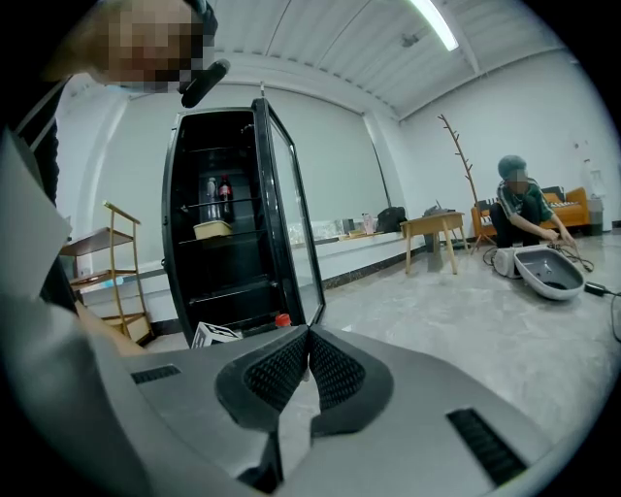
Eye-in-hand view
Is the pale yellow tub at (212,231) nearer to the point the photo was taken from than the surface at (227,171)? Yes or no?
Yes

